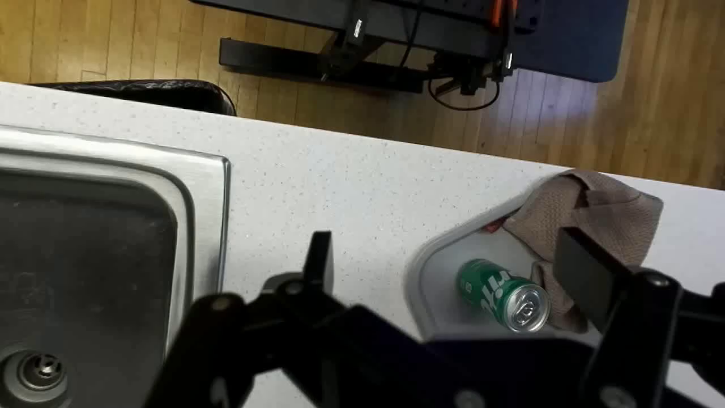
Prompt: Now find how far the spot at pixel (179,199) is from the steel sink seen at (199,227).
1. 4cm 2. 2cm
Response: 1.

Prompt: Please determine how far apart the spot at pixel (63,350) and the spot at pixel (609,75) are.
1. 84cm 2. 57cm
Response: 1.

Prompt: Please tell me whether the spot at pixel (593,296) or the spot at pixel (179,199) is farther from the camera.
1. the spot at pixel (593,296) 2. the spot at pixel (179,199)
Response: 2.

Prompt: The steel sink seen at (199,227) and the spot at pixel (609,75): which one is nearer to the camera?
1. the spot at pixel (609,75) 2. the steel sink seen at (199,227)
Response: 2.

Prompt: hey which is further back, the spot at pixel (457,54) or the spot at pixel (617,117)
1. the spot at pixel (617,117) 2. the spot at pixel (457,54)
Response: 1.

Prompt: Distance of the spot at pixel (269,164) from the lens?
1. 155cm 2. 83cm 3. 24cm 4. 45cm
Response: 4.

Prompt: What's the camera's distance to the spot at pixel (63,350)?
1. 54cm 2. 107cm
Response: 1.

